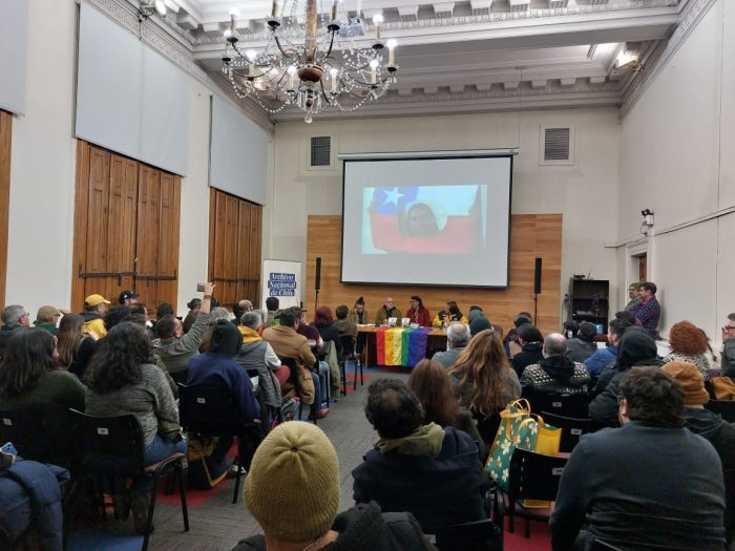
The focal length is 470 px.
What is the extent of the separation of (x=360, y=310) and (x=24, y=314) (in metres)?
5.85

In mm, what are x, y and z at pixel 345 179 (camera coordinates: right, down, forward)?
(-463, -2053, 10125)

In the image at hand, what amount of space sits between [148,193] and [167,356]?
14.1ft

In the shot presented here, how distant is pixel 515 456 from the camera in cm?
235

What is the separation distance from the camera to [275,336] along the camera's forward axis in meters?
4.18

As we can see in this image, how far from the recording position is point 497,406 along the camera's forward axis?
9.00 ft

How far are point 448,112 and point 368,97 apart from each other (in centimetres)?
177

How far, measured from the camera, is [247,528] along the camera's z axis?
271cm

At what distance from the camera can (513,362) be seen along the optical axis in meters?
3.83

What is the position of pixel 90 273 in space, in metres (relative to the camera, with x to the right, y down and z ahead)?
(-3.47, -0.03, 5.91)

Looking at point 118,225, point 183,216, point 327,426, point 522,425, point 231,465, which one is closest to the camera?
point 522,425

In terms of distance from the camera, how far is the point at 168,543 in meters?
2.53

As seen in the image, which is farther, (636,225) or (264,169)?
(264,169)

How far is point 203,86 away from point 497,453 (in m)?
7.98

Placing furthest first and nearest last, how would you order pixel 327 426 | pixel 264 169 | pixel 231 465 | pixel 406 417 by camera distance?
1. pixel 264 169
2. pixel 327 426
3. pixel 231 465
4. pixel 406 417

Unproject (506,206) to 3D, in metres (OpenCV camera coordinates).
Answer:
(2.72, -1.36, 9.23)

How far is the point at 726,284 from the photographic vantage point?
490 centimetres

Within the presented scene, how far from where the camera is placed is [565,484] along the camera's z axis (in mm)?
1617

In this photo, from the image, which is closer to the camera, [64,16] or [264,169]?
[64,16]

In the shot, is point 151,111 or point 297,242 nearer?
point 151,111

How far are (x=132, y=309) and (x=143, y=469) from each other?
2155 mm

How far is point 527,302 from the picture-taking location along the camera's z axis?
371 inches

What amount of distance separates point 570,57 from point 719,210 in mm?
4707
